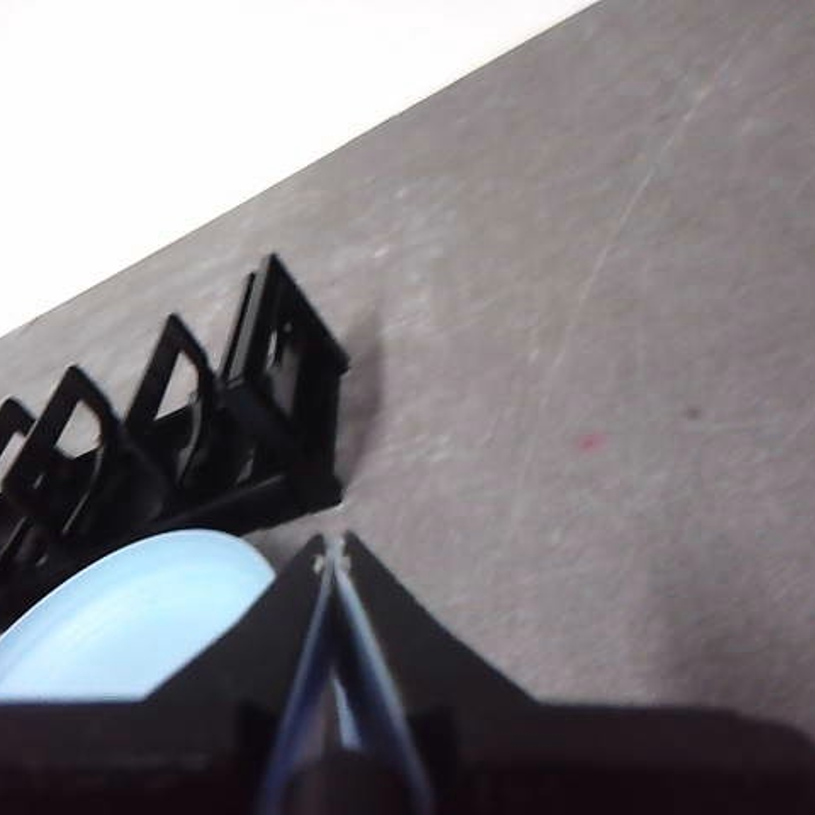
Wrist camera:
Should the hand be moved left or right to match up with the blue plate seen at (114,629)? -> Left, that's it.
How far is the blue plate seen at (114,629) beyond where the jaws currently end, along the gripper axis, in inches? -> Approx. 6.7 in.
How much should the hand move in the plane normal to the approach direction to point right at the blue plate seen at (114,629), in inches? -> It's 3.9 in to the left and 5.7 in down in the gripper's frame.
